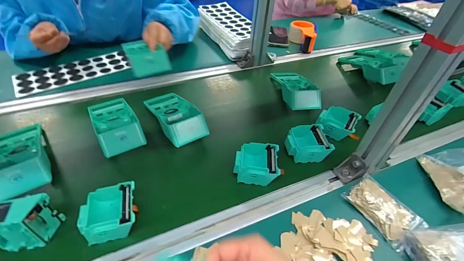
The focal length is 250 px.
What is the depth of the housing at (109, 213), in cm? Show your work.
Edges: (133, 181), (89, 245)
True size ~ 12.0 cm
Apparent size = sqrt((133 - 89)**2 + (245 - 181)**2) = 78 px
Distance = focal length * true size / apparent size = 250 * 12.0 / 78 = 38.5 cm
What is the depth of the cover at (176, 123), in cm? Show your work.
Edges: (163, 94), (195, 140)
True size ~ 12.4 cm
Apparent size = sqrt((195 - 163)**2 + (140 - 94)**2) = 56 px
Distance = focal length * true size / apparent size = 250 * 12.4 / 56 = 55.4 cm
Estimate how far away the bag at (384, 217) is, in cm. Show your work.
Edges: (343, 192), (402, 251)
True size ~ 14.1 cm
Apparent size = sqrt((402 - 343)**2 + (251 - 192)**2) = 83 px
Distance = focal length * true size / apparent size = 250 * 14.1 / 83 = 42.5 cm
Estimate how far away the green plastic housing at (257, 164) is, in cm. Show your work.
Edges: (233, 169), (281, 169)
True size ~ 9.2 cm
Apparent size = 281 - 233 = 48 px
Distance = focal length * true size / apparent size = 250 * 9.2 / 48 = 47.9 cm
